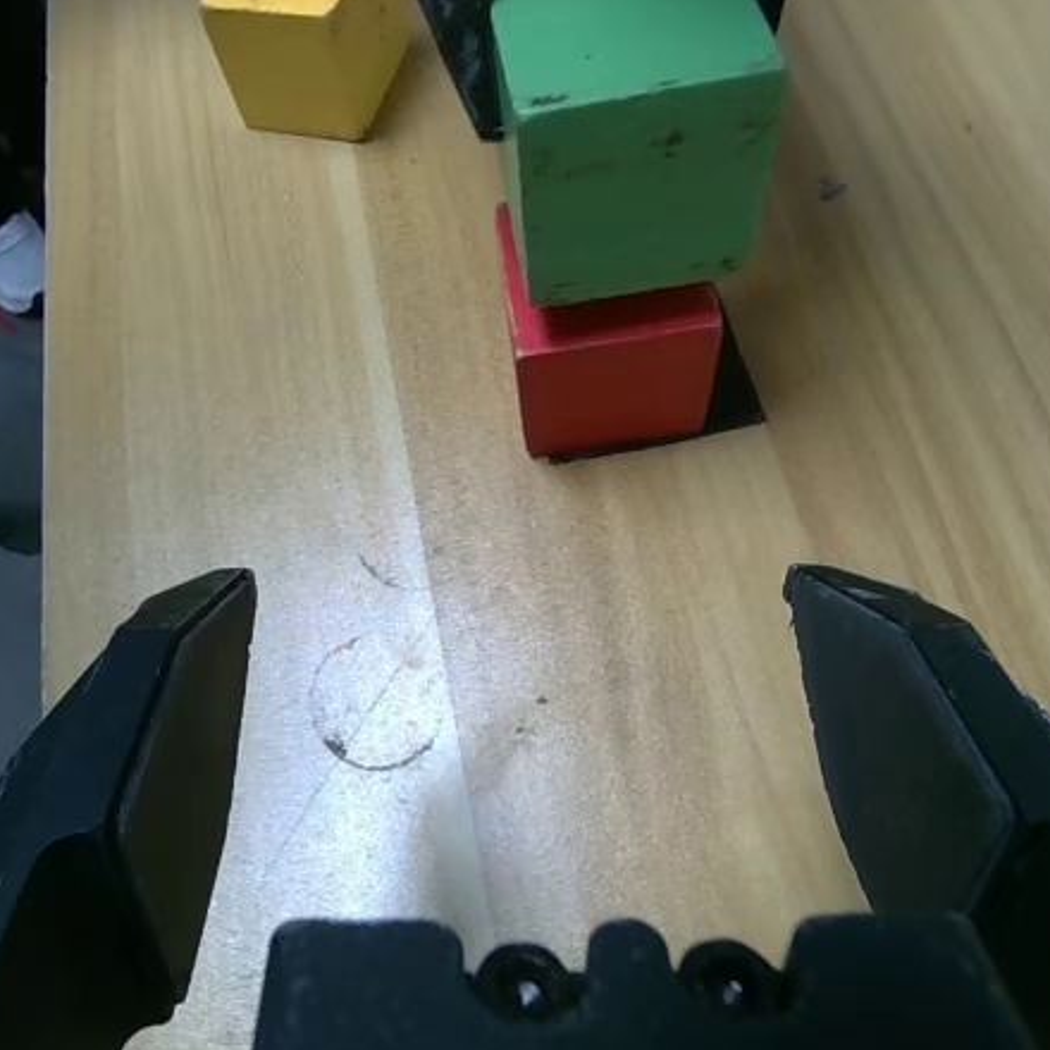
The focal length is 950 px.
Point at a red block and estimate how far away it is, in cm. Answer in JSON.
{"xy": [614, 373], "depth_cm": 18.6}
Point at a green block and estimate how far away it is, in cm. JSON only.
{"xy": [640, 99], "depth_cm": 13.7}
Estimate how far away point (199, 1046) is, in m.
0.179
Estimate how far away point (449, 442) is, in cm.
22.2
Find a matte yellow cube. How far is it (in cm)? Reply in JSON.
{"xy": [306, 58], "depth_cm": 24.6}
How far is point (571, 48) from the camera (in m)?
0.143
